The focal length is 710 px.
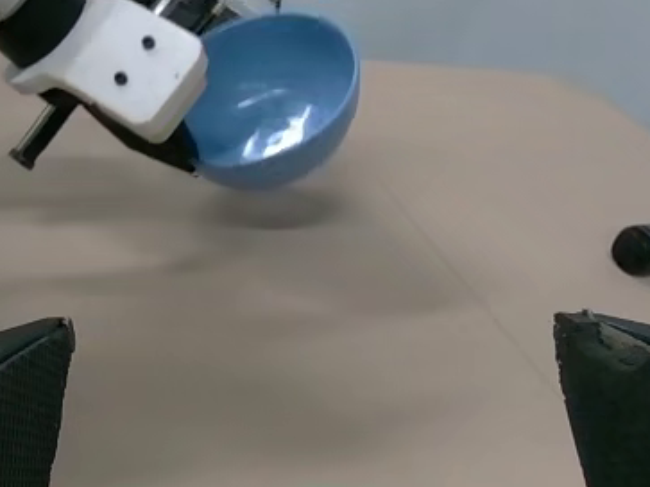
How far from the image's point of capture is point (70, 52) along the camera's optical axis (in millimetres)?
313

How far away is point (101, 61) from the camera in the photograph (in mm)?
309

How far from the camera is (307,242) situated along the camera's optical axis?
44.6 cm

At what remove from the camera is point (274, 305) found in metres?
0.387

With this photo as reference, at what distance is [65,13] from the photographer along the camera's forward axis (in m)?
0.313

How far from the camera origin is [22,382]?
0.080 metres

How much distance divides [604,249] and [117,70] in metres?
0.393

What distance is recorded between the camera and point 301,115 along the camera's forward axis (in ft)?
1.439

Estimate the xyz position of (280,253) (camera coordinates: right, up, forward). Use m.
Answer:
(-0.028, -0.006, 0.428)

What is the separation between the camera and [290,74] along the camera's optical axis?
0.448 m

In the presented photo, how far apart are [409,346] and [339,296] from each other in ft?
0.160

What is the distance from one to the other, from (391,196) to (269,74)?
0.136 meters

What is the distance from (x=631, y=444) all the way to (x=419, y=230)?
0.419 meters

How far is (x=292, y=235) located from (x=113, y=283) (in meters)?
0.126

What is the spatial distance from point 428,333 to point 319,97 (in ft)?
0.514

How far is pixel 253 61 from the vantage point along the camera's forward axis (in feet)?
1.468

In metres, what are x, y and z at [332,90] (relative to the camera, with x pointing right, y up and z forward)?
(0.003, 0.093, 0.435)

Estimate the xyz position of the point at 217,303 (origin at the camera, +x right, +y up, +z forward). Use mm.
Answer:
(-58, -32, 374)
